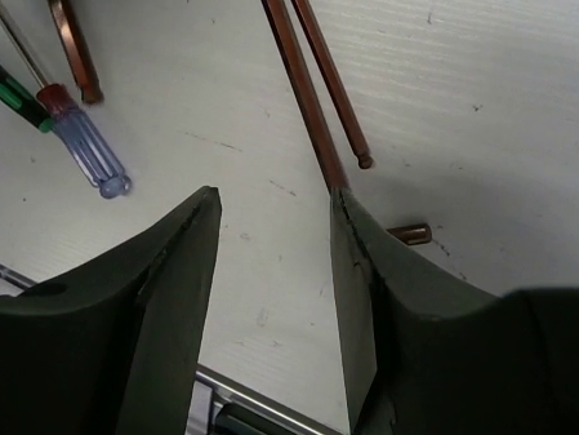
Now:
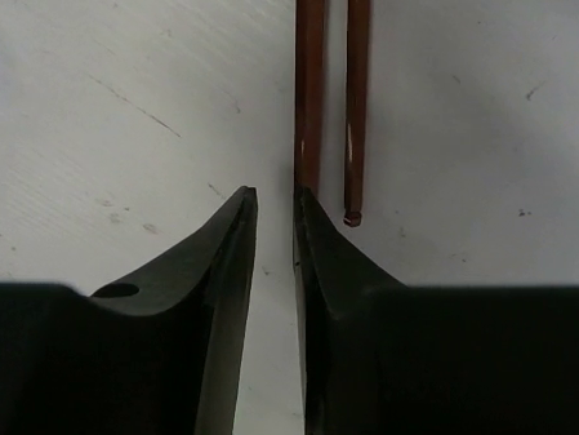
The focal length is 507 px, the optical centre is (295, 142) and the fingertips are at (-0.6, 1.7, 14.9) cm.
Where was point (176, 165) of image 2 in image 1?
[245, 175]
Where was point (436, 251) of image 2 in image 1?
[437, 168]
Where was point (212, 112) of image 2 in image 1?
[254, 125]
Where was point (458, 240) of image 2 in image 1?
[447, 153]
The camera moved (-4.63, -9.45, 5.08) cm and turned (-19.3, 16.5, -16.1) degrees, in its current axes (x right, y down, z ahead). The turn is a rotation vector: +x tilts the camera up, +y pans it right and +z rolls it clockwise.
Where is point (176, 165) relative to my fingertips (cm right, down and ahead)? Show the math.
Same point in image 1: (245, 175)
Lens distortion: small
Corrected for the turn = (245, 175) rotated by (19.3, -16.5, 16.1) degrees = (101, -42)
Shift in y = -42 - 165 = -207 px
Pixels from centre = -42 - 142 = -184 px
Depth = (focal length * move down - pixels from centre * move ahead) / shift = (507 * (-9.45) - (-184) * 5.08) / (-207) = (-4791.15 - (-934.72)) / (-207) = -3856.43 / (-207) = 18.6 cm
Right of the camera = (x - centre x) * depth / focal length = (176 - 295) * 18.6 / 507 = -4.4 cm
Down from the camera = (y - centre y) * depth / focal length = (165 - 142) * 18.6 / 507 = 0.8 cm
Offset = (right, down, depth) - fingertips = (-4.4, 0.8, 18.6) - (-0.6, 1.7, 14.9) = (-3.8, -0.9, 3.7) cm
Would closing now pinch that exact spot? no
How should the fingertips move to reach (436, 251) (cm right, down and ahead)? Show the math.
Same point in image 1: (437, 168)
Lens distortion: small
Corrected for the turn = (437, 168) rotated by (19.3, -16.5, 16.1) degrees = (302, 15)
Shift in y = 15 - 251 = -236 px
Pixels from centre = 15 - 142 = -127 px
Depth = (focal length * move down - pixels from centre * move ahead) / shift = (507 * (-9.45) - (-127) * 5.08) / (-236) = (-4791.15 - (-645.16)) / (-236) = -4145.99 / (-236) = 17.6 cm
Right of the camera = (x - centre x) * depth / focal length = (436 - 295) * 17.6 / 507 = 4.9 cm
Down from the camera = (y - centre y) * depth / focal length = (251 - 142) * 17.6 / 507 = 3.8 cm
Offset = (right, down, depth) - fingertips = (4.9, 3.8, 17.6) - (-0.6, 1.7, 14.9) = (5.5, 2.1, 2.7) cm
Would closing now pinch that exact spot? no
